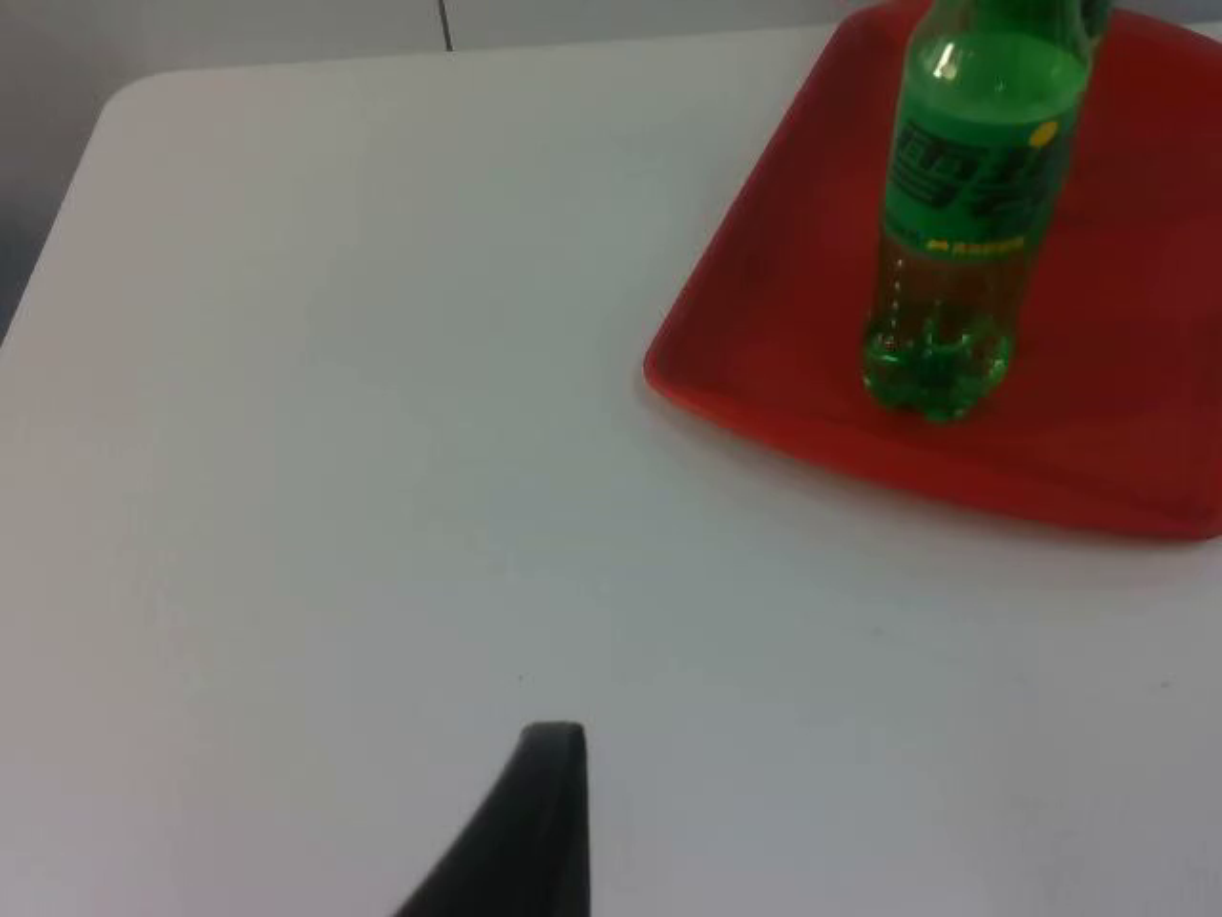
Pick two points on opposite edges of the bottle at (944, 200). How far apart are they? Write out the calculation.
Actual size ≈ 6.1 cm
Opposite edges: (887, 192), (1051, 217)
Size in pixels = √((1051 − 887)² + (217 − 192)²) = 166 px
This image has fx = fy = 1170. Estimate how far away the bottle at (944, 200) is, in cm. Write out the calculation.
Depth = focal length × actual size / size in pixels = 1170 × 6.1 / 166 = 43.0 cm
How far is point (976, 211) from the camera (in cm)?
42.3
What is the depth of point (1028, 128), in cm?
39.7
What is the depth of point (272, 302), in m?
0.59
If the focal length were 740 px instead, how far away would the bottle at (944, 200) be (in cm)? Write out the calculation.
Depth = focal length × actual size / size in pixels = 740 × 6.1 / 166 = 27.2 cm
